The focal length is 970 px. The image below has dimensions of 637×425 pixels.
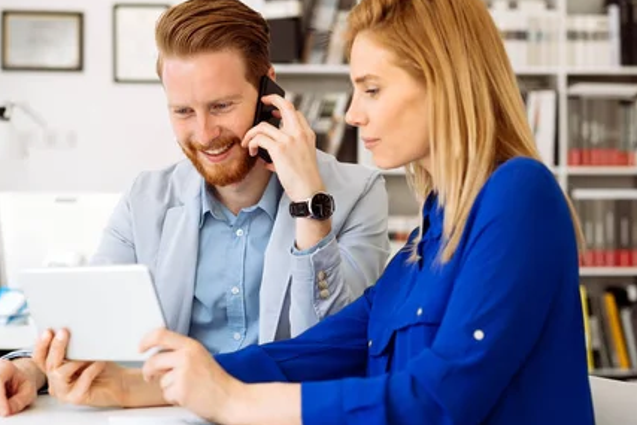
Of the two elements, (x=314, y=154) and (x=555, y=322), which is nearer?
(x=555, y=322)

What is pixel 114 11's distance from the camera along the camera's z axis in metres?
4.44

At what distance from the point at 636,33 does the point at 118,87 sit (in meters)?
2.31

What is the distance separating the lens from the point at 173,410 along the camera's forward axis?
4.30ft

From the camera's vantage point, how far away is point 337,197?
1.80 m

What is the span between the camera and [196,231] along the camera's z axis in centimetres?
176

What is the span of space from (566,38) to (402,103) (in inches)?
120

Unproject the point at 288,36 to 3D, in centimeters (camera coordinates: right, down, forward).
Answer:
(-13, -74, 405)

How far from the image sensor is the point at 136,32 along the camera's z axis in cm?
444

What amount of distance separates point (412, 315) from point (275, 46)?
2.96 metres

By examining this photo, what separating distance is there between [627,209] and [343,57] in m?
1.37

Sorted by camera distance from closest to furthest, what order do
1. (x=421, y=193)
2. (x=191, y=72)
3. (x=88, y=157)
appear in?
(x=421, y=193)
(x=191, y=72)
(x=88, y=157)

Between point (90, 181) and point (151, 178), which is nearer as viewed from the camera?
point (151, 178)

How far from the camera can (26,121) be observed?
445 cm

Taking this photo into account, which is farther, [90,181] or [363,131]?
[90,181]

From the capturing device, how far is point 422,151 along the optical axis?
1.30m

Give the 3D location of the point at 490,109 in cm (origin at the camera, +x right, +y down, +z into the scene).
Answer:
(22, -13, 121)

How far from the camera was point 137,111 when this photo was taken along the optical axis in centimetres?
445

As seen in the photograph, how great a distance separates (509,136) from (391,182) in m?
3.08

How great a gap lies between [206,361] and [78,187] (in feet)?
11.3

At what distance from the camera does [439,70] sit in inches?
48.2

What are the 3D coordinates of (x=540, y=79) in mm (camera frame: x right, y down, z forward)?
(985, -589, 4267)

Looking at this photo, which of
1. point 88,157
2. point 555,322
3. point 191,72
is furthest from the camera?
point 88,157
